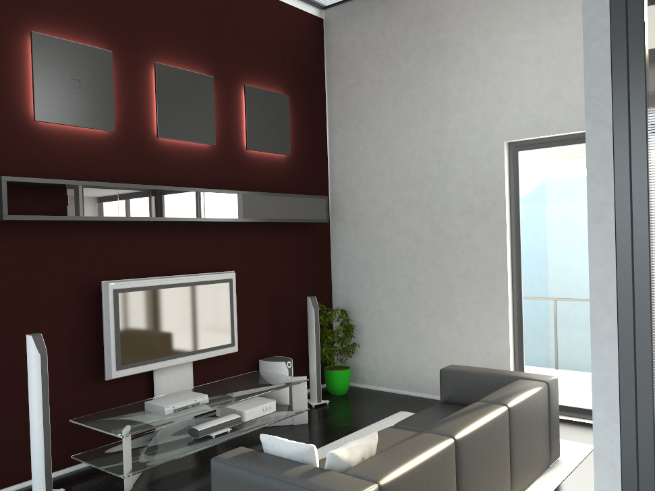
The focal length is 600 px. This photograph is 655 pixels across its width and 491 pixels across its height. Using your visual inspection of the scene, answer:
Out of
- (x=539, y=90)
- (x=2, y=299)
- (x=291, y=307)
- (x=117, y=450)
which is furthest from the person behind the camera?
(x=291, y=307)

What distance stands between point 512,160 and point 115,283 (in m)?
3.96

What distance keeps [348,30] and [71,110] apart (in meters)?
3.64

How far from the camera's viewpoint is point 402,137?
673 cm

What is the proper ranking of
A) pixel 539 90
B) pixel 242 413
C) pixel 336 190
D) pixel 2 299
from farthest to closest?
pixel 336 190, pixel 539 90, pixel 242 413, pixel 2 299

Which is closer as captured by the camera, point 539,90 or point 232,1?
point 539,90

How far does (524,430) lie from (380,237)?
3270 millimetres

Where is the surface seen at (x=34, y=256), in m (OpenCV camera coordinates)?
(-2.24, 0.09, 4.55)

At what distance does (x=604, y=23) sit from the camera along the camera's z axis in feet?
3.85

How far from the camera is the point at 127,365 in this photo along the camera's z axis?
4.93 metres

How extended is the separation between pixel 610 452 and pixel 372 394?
19.0 feet

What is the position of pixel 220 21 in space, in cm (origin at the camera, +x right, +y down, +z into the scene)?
(-109, -227, 607)

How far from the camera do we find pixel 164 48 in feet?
18.1

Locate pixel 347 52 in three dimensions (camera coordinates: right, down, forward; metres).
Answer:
(0.23, -2.31, 7.18)

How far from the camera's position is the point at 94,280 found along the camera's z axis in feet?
16.2

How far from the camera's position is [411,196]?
21.9 ft

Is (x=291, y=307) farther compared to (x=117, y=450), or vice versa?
(x=291, y=307)

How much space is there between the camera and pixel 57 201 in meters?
4.70

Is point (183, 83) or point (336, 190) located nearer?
point (183, 83)

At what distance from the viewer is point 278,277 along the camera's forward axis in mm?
6659

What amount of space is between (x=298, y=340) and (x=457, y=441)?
3.74m

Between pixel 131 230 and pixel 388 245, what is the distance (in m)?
2.94

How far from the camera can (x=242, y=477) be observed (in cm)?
292
